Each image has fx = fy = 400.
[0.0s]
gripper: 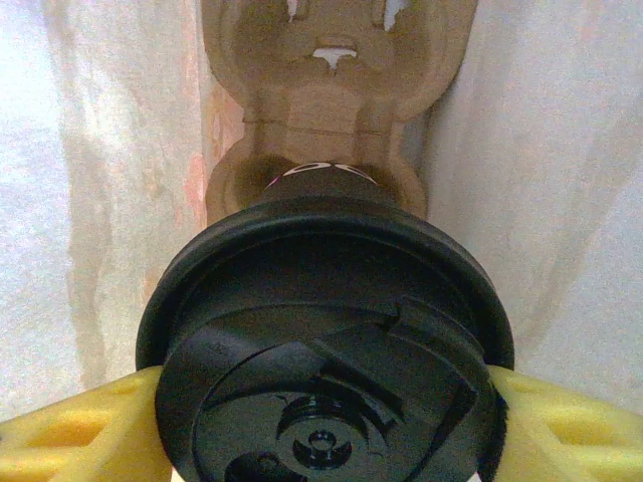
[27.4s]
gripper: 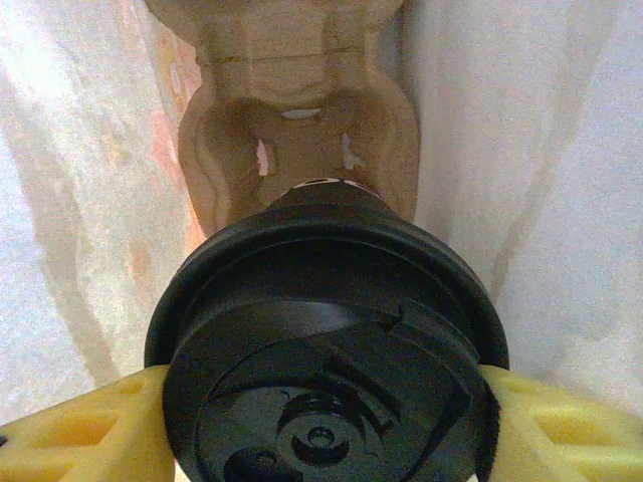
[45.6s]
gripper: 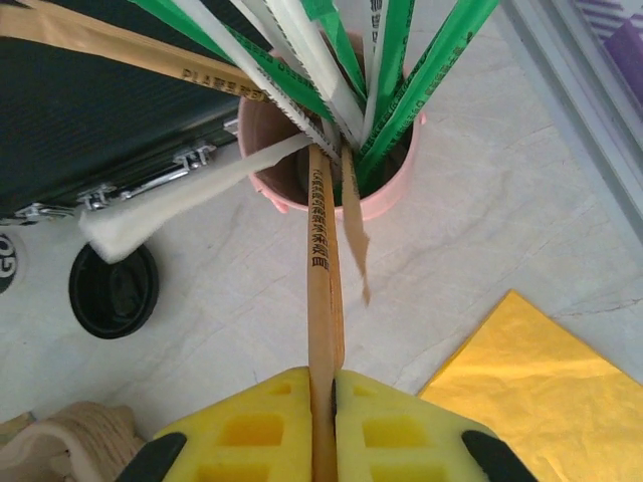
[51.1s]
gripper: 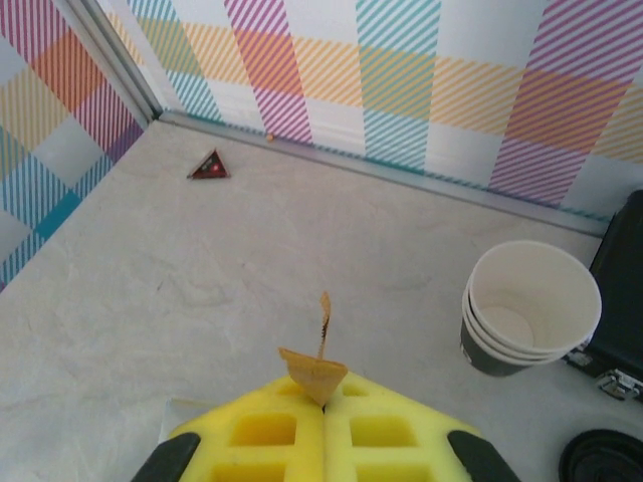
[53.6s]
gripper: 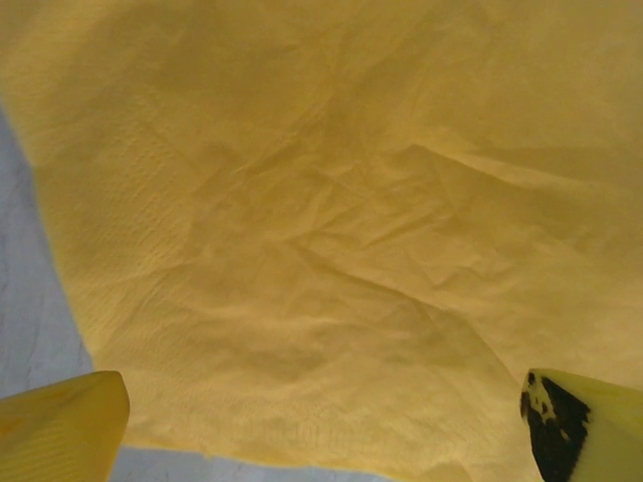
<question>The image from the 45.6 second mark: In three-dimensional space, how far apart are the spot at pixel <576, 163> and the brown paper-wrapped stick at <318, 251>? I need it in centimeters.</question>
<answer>About 25.3cm</answer>
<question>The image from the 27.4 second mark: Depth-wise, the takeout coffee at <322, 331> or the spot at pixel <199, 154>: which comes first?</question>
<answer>The takeout coffee at <322, 331></answer>
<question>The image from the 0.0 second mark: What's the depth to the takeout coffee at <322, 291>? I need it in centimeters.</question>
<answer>About 6.8cm</answer>
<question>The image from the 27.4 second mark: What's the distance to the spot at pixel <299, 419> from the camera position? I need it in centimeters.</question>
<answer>About 7.2cm</answer>
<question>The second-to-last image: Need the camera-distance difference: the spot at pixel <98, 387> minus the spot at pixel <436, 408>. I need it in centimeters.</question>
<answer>About 6.8cm</answer>
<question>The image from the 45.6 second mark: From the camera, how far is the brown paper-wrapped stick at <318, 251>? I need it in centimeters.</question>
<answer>About 11.2cm</answer>
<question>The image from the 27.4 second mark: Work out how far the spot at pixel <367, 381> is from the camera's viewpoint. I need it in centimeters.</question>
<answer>About 7.3cm</answer>
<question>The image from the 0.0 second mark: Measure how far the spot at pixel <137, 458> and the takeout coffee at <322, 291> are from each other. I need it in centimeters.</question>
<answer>About 4.7cm</answer>
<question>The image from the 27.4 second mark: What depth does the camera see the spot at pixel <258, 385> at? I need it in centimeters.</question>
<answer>About 7.4cm</answer>
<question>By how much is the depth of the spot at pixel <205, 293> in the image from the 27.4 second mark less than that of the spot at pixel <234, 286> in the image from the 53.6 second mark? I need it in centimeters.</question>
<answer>2.4cm</answer>
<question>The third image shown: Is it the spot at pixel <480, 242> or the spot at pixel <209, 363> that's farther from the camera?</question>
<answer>The spot at pixel <209, 363></answer>
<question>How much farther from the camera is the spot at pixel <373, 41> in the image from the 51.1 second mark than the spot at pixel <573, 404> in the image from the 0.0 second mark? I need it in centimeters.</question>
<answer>35.7cm</answer>
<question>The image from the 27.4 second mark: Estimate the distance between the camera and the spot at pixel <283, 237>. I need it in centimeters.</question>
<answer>About 8.2cm</answer>
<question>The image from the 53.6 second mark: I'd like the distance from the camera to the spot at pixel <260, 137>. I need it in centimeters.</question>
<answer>About 8.7cm</answer>
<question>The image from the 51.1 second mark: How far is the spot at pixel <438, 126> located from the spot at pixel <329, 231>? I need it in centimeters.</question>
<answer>About 18.8cm</answer>
